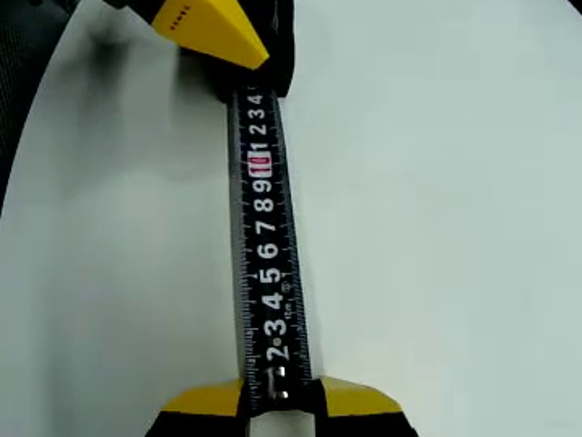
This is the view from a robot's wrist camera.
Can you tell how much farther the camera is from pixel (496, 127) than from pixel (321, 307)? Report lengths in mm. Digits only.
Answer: 37
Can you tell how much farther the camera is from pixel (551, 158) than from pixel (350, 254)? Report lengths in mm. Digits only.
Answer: 22
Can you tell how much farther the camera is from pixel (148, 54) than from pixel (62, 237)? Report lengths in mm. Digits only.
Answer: 47
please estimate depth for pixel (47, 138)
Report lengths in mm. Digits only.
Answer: 170
